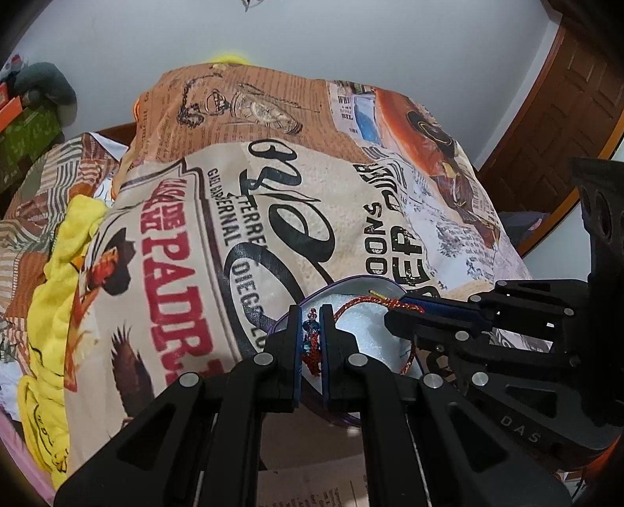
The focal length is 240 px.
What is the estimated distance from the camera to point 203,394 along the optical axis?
6.3cm

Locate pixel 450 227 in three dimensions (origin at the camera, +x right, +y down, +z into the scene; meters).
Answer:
(0.170, -0.032, 0.263)

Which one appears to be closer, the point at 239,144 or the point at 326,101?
the point at 239,144

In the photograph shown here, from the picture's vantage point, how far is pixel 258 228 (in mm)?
181

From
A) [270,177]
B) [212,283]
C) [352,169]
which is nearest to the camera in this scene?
[212,283]

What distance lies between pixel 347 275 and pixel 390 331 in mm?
74

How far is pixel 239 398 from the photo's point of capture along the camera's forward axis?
6.0cm

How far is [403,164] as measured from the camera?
1.111 ft

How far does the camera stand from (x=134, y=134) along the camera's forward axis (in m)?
0.485

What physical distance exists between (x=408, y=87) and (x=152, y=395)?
163.8 cm

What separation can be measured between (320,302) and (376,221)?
0.115 m

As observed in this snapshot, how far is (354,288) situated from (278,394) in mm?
103

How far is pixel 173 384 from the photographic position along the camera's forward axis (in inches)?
2.40

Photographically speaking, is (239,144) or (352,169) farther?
(352,169)

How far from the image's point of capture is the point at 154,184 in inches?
9.71

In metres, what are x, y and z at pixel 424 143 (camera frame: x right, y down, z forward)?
(0.274, -0.267, 0.497)

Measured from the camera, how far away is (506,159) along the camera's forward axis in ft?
4.618

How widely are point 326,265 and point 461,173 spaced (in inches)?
19.52

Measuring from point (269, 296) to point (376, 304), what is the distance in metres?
0.074

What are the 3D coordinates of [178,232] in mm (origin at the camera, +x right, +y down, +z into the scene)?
(-101, -16, 164)

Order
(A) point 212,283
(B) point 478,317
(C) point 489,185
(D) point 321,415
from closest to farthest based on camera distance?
(B) point 478,317, (D) point 321,415, (A) point 212,283, (C) point 489,185

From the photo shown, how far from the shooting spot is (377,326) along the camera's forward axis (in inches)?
5.82
